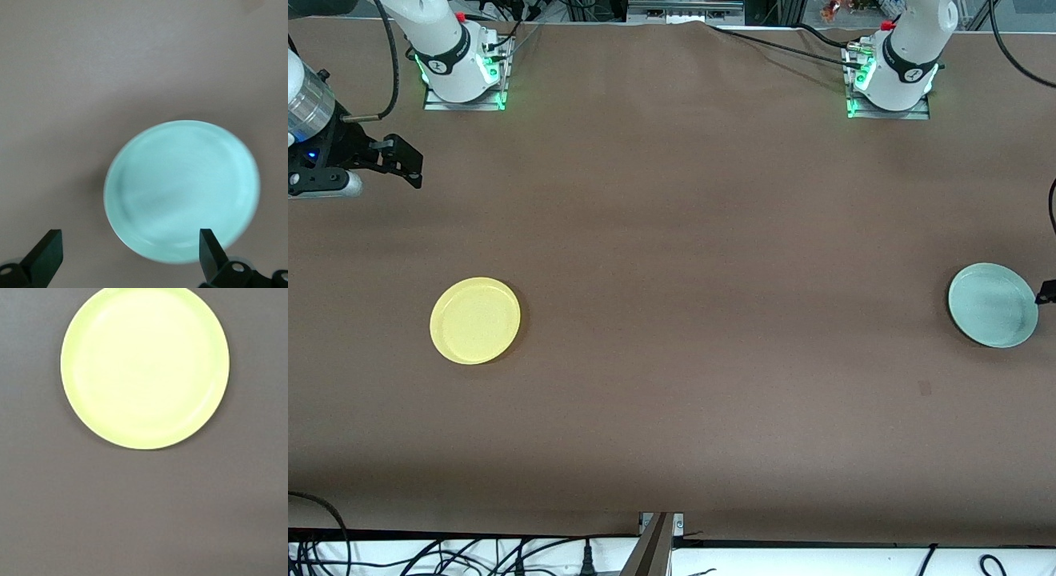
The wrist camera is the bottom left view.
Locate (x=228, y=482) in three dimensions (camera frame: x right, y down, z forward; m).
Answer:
(0.098, 0.060, 0.513)

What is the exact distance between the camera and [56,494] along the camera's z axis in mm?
522

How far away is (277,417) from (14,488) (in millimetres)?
318

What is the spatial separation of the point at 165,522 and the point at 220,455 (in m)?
0.102

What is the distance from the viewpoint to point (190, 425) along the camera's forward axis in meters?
0.502

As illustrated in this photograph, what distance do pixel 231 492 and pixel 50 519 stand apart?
0.217 meters

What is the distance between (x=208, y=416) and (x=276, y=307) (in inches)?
5.50

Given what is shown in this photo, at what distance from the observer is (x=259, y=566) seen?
519 millimetres

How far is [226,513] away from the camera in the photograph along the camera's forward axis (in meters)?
0.516

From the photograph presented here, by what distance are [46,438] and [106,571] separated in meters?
0.177

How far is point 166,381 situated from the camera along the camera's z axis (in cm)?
50.3

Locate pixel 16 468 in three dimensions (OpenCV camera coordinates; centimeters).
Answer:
(-15.1, 4.3, 52.1)

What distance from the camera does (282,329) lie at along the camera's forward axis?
1.636ft

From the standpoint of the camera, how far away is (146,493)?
518 mm

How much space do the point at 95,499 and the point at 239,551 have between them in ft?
0.597

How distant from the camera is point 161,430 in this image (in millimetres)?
506

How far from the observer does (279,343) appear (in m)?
0.500

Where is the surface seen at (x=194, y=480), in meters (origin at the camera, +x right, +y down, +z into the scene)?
(0.059, 0.057, 0.515)
